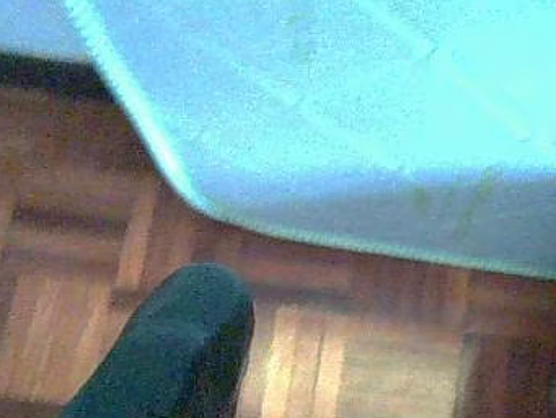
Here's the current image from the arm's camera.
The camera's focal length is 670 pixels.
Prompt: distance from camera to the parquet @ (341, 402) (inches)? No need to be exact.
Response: 27

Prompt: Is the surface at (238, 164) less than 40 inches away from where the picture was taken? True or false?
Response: True

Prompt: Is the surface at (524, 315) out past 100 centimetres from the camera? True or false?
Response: False

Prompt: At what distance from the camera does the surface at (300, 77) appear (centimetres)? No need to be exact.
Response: 40

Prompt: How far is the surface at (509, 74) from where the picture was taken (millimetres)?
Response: 350

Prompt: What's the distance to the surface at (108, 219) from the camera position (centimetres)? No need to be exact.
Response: 76

